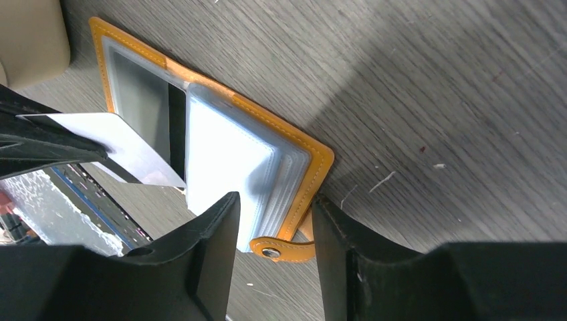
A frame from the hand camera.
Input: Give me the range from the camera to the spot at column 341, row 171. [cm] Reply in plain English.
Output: The distance between the lens and the spot at column 341, row 171 is 13.5 centimetres.
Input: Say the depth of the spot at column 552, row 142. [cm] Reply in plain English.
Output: The spot at column 552, row 142 appears at a camera distance of 8.8 centimetres.
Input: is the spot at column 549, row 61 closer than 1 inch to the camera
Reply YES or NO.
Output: NO
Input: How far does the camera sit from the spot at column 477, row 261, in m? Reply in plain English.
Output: Seen from the camera, the spot at column 477, row 261 lies at a depth of 0.033 metres.
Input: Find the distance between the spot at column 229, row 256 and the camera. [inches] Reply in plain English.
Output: The spot at column 229, row 256 sits 4.6 inches from the camera.
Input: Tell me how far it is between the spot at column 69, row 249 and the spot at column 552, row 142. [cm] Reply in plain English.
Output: The real-world distance between the spot at column 69, row 249 and the spot at column 552, row 142 is approximately 12.3 centimetres.
